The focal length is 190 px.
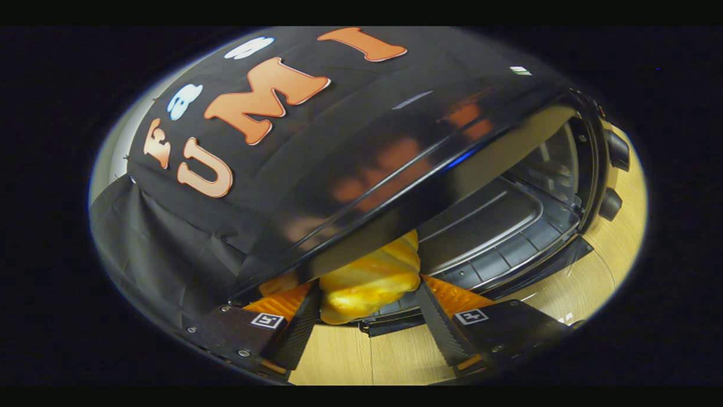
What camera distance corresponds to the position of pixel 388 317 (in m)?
0.191

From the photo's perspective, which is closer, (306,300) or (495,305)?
(495,305)

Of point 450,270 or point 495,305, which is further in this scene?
point 450,270

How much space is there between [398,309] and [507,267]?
5.15 inches

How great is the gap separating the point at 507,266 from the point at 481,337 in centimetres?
14.1

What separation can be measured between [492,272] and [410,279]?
0.376ft

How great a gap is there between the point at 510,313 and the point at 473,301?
31 mm

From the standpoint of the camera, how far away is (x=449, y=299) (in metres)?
0.094

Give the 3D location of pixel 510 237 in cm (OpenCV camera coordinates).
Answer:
(16.3, 4.0, 16.2)

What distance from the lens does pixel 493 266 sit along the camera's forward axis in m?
0.158

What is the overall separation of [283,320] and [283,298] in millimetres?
33

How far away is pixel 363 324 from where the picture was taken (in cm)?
20.8

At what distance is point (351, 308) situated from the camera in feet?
0.356

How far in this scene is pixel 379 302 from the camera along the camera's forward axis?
109 millimetres

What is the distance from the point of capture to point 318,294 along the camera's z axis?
0.123m

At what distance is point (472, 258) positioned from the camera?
0.184 m

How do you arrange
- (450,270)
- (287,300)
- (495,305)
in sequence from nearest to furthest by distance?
(495,305) → (287,300) → (450,270)

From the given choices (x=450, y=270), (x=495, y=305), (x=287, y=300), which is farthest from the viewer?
(x=450, y=270)

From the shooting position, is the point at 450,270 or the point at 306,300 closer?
the point at 306,300

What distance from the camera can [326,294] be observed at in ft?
0.392

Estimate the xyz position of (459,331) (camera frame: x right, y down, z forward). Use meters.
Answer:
(0.043, 0.064, 0.058)

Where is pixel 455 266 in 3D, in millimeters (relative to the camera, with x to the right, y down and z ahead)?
(109, 83, 193)

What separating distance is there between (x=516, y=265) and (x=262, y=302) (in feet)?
0.732
